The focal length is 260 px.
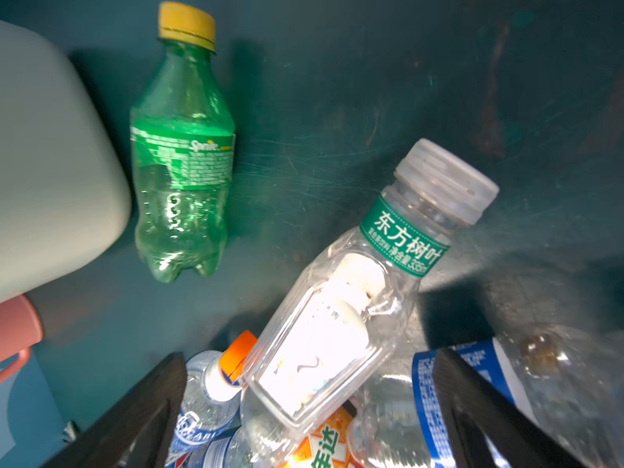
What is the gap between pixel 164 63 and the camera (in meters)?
0.142

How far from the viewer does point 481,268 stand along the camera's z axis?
15.1cm

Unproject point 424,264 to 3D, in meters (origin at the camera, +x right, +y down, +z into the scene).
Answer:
(0.051, 0.012, 0.122)

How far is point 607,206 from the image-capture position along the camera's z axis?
12.3cm

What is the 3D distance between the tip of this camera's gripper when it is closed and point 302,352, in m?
0.044

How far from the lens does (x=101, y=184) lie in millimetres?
214

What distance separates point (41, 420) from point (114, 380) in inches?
13.24

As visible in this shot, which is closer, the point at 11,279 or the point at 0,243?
the point at 0,243

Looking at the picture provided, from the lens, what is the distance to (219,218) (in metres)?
0.184

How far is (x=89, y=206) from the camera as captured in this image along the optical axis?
0.679ft

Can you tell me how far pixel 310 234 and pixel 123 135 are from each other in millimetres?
202

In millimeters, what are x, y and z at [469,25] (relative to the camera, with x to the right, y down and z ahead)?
(74, -92, 120)

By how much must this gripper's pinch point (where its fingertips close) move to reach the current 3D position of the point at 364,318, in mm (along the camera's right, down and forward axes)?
(29, -7, 30)

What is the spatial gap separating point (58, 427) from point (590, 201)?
2.929ft

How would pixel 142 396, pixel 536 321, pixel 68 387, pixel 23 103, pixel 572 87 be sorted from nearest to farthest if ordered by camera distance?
pixel 142 396
pixel 572 87
pixel 536 321
pixel 23 103
pixel 68 387

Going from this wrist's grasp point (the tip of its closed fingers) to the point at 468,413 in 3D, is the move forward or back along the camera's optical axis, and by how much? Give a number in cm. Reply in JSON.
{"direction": "back", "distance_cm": 1.7}

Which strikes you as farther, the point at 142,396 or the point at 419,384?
the point at 419,384

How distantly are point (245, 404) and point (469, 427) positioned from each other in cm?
15.3

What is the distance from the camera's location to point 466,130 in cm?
13.4

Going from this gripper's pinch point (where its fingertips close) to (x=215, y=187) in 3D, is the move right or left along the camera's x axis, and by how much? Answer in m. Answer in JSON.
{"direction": "left", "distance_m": 0.058}

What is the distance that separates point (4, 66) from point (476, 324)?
14.16 inches

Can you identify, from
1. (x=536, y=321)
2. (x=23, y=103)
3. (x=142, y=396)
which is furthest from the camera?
(x=23, y=103)

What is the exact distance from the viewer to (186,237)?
6.67 inches

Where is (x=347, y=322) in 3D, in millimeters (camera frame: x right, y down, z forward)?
(16, 38, 127)

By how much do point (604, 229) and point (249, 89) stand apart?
0.205 m

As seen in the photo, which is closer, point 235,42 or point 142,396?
point 142,396

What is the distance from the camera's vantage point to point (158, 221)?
164 millimetres
